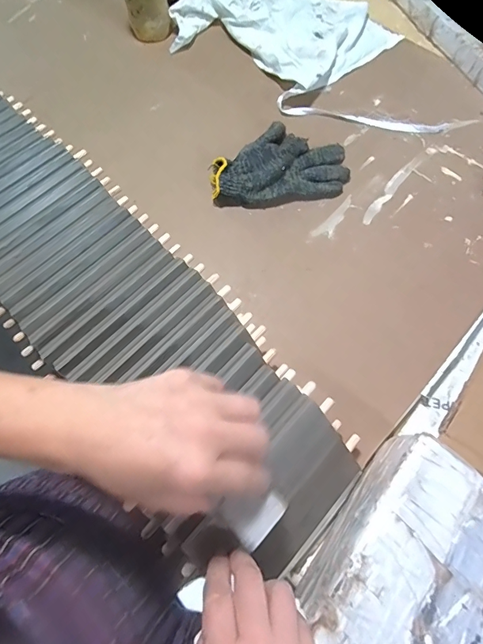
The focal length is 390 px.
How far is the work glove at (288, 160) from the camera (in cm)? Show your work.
Opposite edges: (211, 173), (345, 153)
True span: about 18.8 cm
Span in pixels = sqrt((345 - 211)^2 + (173 - 153)^2) = 135 px
Distance from the camera = focal length * true span / span in pixels = 390 * 18.8 / 135 = 54.3 cm
